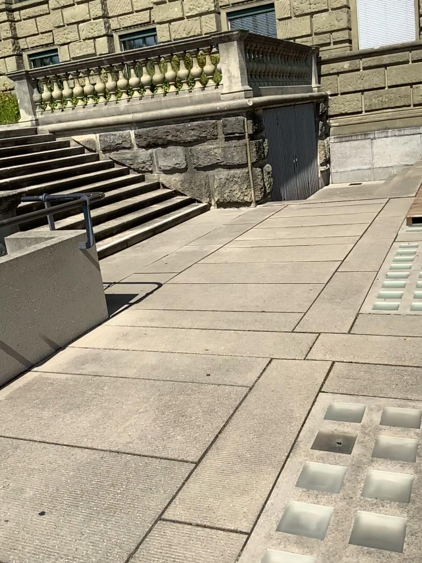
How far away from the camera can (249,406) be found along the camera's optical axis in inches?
118

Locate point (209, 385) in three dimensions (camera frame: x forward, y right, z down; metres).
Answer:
(3.30, -0.01, 0.61)

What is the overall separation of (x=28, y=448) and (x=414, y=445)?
1882mm

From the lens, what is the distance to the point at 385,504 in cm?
214

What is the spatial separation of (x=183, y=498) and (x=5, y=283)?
2.06 m

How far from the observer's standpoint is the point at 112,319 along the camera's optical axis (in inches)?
182

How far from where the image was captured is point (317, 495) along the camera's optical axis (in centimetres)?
221

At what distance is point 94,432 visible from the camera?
9.68 ft

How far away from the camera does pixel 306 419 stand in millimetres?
2770

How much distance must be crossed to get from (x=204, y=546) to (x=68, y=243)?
2.89m

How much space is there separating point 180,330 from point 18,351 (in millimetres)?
1154

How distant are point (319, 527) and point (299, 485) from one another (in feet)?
0.86

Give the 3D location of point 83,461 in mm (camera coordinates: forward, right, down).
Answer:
(2704, -609, 863)

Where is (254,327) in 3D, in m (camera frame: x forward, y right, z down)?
(4.09, 0.32, 0.34)

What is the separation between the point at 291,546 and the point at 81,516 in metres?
0.88

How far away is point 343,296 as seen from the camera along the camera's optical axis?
175 inches

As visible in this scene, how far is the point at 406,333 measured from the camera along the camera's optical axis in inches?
144

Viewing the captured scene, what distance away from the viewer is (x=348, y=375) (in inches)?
125
